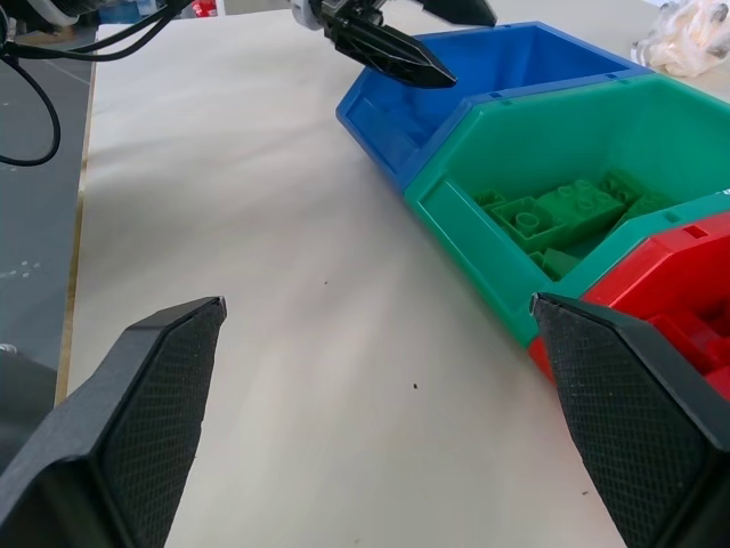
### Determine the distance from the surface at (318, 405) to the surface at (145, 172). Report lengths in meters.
0.232 m

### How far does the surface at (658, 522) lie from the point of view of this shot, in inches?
2.5 in

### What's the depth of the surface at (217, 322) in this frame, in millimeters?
100 mm

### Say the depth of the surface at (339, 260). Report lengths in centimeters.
27.2 cm

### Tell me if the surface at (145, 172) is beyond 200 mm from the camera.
yes

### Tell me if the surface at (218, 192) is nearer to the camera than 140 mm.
no

